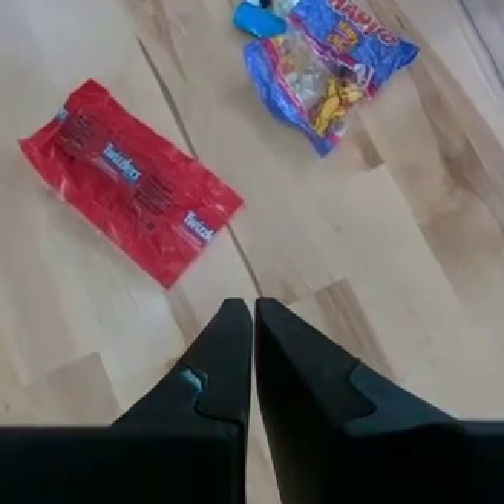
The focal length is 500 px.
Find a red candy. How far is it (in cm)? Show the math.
Pixel: (146, 192)
Endpoints: (58, 115), (205, 244)
Size in pixels = √((205 - 58)² + (244 - 115)²) = 196 px
Physical size ≈ 10.8 cm
Depth = focal length · physical size / size in pixels = 500 · 10.8 / 196 = 27.6 cm
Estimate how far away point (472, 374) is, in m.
0.240
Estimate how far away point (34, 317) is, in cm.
26.2
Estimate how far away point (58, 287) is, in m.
0.263
